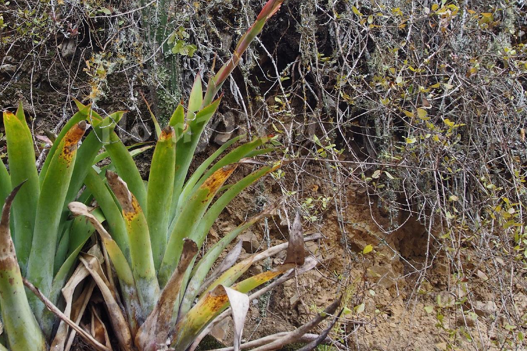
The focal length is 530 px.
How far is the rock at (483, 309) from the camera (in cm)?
218.6
